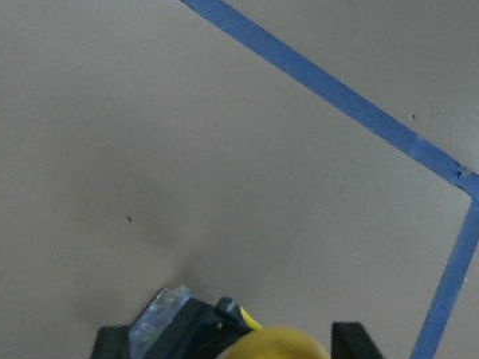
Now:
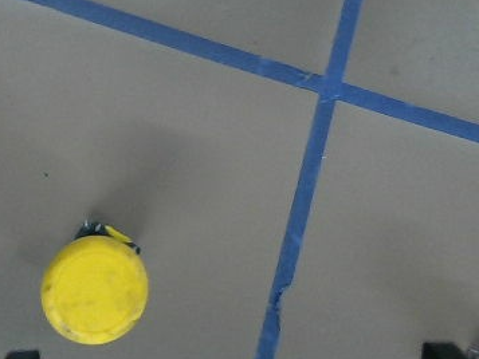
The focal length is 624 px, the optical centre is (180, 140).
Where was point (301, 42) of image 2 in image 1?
[463, 129]
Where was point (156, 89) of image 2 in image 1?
[290, 141]
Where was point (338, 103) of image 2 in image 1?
out of view
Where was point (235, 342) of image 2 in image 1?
out of view
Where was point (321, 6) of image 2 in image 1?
out of view
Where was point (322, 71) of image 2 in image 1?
out of view
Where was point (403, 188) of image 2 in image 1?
out of view
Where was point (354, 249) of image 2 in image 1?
out of view
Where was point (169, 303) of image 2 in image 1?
out of view
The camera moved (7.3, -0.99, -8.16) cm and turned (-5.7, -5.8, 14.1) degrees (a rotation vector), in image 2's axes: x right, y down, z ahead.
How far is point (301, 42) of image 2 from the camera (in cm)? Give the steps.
In image 1: (463, 129)
Lens distortion: small
Without the rotation = (463, 129) rotated by (5.7, 5.8, -14.1) degrees = (527, -17)
Shift in x = 527 - 301 = 226 px
Pixels from centre = 527 - 180 = 347 px
Depth = (focal length * move right - pixels from centre * move ahead) / shift = (624 * 7.3 - 347 * (-8.16)) / 226 = (4555.2 - (-2831.52)) / 226 = 7386.72 / 226 = 32.7 cm
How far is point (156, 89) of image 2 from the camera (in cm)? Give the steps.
In image 1: (290, 141)
Lens distortion: small
Without the rotation = (290, 141) rotated by (5.7, 5.8, -14.1) degrees = (346, 43)
Shift in x = 346 - 156 = 190 px
Pixels from centre = 346 - 180 = 166 px
Depth = (focal length * move right - pixels from centre * move ahead) / shift = (624 * 7.3 - 166 * (-8.16)) / 190 = (4555.2 - (-1354.56)) / 190 = 5909.76 / 190 = 31.1 cm
